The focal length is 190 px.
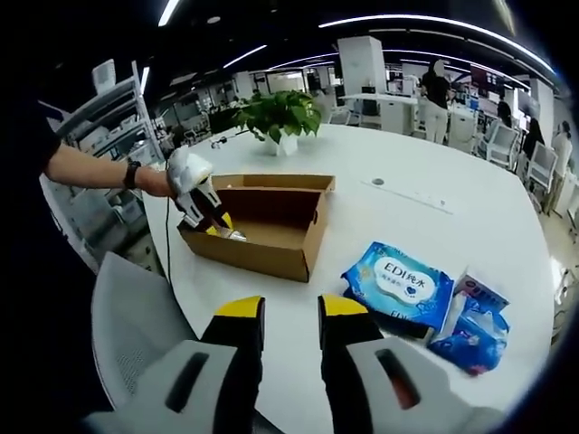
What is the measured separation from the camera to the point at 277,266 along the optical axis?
1.041ft

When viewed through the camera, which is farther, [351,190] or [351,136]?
[351,136]

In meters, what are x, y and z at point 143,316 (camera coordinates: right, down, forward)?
(-0.258, 0.180, 0.224)

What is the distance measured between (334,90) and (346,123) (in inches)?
126.65

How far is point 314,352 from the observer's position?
0.22 metres

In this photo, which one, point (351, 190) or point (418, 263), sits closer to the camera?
point (418, 263)

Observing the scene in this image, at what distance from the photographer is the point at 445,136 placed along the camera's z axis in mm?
1811

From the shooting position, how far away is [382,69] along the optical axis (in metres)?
3.63

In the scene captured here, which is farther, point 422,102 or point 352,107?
point 352,107

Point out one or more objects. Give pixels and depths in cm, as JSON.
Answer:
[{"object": "potted plant", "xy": [280, 113], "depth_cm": 66.0}, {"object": "blue wipes pack", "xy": [398, 285], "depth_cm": 23.5}]

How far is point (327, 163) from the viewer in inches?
26.70

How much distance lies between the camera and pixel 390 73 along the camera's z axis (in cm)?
382.3

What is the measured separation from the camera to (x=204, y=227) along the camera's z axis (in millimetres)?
357

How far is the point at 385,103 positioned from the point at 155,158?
132.83 inches

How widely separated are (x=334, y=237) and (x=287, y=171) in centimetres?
36.9

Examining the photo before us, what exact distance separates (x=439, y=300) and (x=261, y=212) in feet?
1.42

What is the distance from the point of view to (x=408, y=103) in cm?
215.6

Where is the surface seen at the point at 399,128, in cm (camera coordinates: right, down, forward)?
(176.2, -137.5, 249.5)
